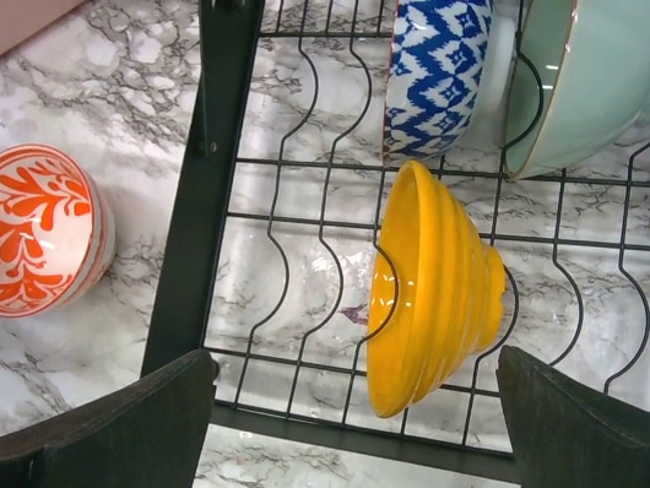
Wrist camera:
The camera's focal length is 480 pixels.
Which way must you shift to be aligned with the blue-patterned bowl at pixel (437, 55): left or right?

right

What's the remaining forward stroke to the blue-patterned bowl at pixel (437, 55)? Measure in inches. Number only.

5.2

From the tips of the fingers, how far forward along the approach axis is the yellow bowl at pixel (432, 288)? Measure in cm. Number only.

3.9

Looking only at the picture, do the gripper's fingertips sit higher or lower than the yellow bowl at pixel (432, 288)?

Lower

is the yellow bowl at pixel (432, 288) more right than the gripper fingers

Yes

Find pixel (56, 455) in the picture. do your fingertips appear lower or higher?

Higher

